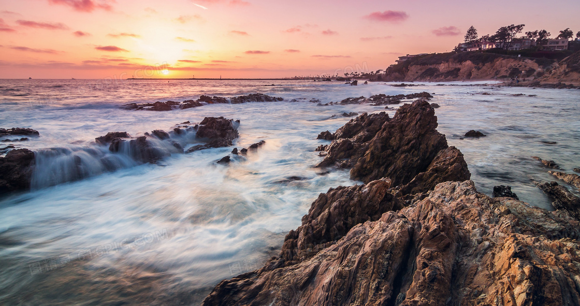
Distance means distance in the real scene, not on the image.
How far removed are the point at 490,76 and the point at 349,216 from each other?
95.9 meters

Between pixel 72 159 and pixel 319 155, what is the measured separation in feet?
30.9

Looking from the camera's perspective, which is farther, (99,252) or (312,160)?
(312,160)

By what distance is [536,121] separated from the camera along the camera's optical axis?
16.8 meters

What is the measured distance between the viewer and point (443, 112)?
74.5 feet

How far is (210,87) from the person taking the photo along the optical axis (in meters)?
79.4

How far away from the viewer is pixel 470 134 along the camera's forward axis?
43.5 feet

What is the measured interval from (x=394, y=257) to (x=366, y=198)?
1864 millimetres

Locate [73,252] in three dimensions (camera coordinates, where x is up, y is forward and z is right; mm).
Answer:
(-2106, 5637, -4579)

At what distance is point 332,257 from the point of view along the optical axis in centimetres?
333

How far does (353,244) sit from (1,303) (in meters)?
5.73

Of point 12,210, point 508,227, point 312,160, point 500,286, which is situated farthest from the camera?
point 312,160

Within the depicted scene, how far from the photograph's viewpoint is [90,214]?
7.29 m

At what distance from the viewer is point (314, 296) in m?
2.90

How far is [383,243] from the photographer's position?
2967 mm

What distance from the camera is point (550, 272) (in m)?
2.23

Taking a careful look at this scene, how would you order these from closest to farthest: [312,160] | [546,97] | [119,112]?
[312,160] → [119,112] → [546,97]

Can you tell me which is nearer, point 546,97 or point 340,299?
point 340,299

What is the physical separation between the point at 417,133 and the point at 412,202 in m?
3.44

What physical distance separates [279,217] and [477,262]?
15.1 ft

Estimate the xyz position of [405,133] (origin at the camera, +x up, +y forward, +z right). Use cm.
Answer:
(61, 819, 356)

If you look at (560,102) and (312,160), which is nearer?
(312,160)

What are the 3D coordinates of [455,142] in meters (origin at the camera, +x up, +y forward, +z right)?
(0.50, 12.21, 7.62)
